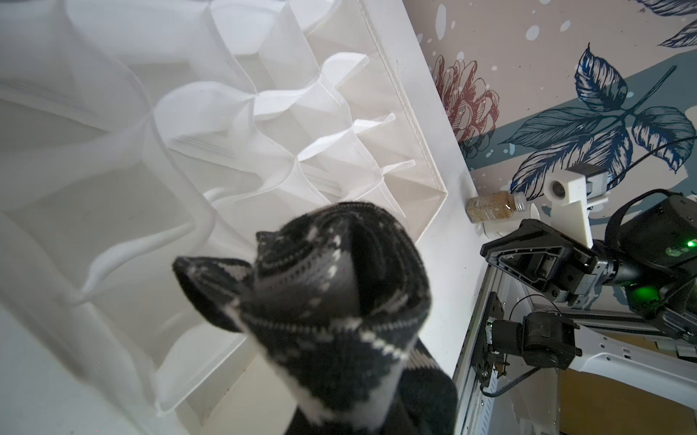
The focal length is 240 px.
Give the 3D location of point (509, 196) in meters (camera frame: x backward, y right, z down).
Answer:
(-0.544, 0.361, -0.033)

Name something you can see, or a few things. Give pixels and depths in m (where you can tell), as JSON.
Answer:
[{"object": "rolled black-grey-white argyle sock", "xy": [320, 301]}, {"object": "white cell organizer", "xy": [396, 94], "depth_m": 0.290}]

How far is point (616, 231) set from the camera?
0.990 ft

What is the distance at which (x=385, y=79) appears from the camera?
0.288 meters

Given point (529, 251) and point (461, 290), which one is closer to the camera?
point (529, 251)

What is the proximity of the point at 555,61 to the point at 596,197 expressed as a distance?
0.389 metres

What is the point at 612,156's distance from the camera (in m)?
0.519

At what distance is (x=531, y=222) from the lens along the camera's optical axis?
33.0 cm

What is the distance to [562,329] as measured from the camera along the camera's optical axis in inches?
17.68

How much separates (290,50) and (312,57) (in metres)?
0.031

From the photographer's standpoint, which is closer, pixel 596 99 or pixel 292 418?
pixel 292 418

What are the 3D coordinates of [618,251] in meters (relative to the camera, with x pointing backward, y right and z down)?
(-0.297, 0.330, 0.045)

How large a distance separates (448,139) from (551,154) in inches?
9.55

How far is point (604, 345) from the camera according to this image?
420 millimetres

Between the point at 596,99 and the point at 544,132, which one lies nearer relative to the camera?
the point at 596,99

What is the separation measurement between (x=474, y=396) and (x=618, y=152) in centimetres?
55.4

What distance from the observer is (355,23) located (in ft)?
0.911

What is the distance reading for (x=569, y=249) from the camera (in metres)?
0.283
